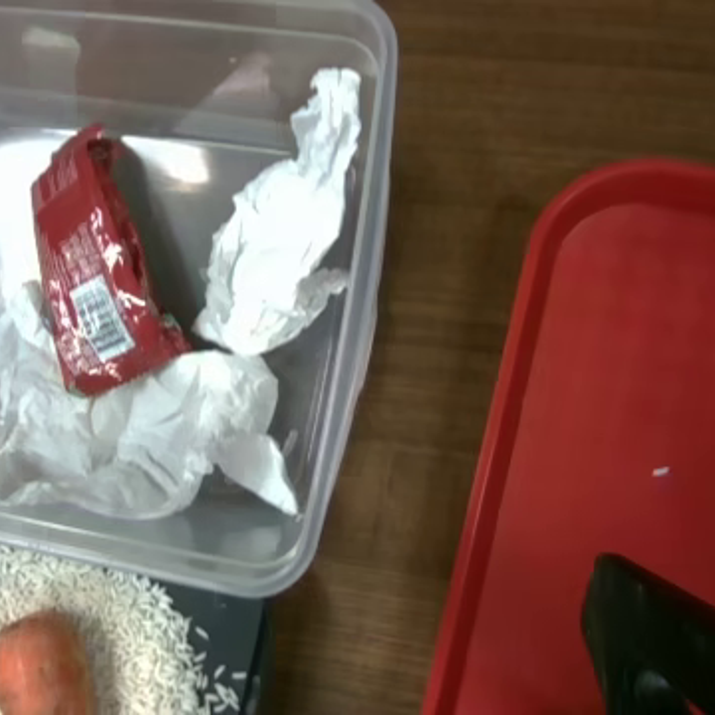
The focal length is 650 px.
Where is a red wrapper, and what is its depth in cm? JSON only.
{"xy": [120, 338], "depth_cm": 26.3}
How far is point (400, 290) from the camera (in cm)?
29.0
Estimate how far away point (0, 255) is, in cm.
31.3
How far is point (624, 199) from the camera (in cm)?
27.5
